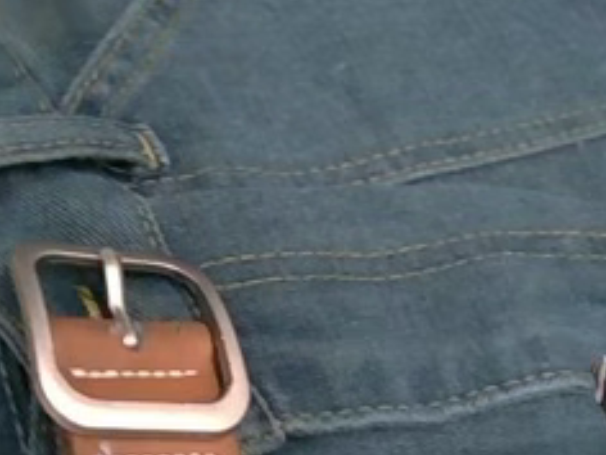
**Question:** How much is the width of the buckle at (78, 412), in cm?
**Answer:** It's about 3.2 cm across.

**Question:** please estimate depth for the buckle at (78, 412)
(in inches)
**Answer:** The depth is 5.7 in.

